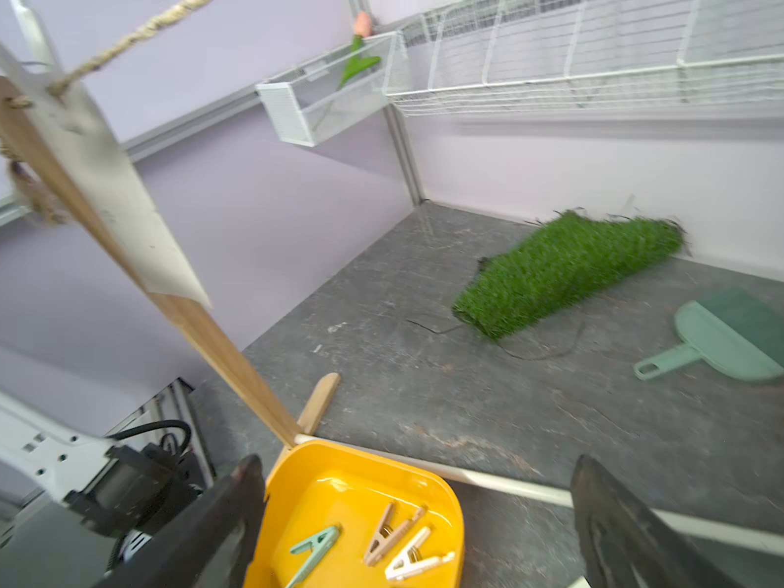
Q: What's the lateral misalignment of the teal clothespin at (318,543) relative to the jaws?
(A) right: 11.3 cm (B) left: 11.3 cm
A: (B) left: 11.3 cm
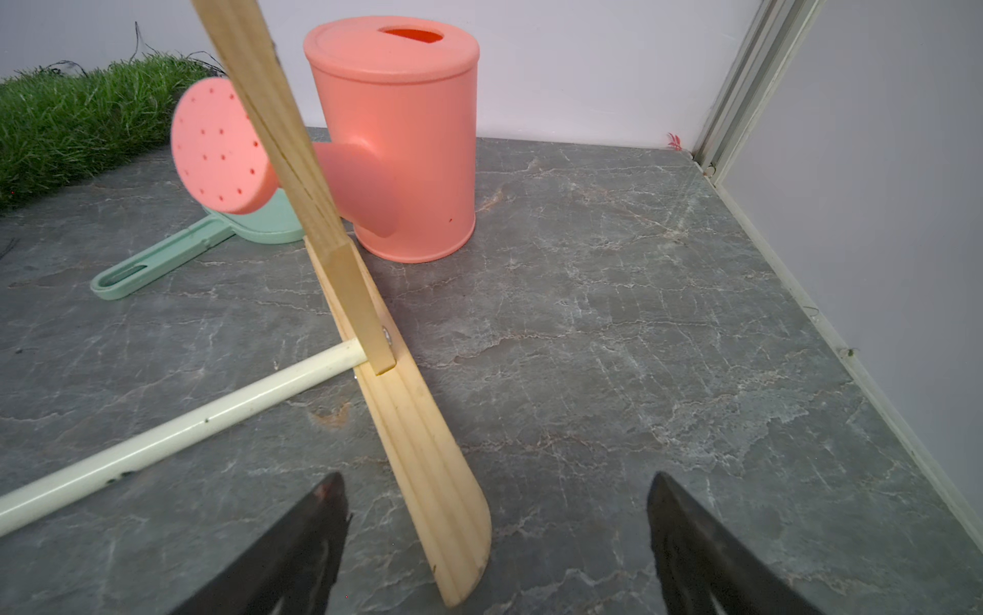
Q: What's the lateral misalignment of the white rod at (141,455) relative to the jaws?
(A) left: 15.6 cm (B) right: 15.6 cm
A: (A) left: 15.6 cm
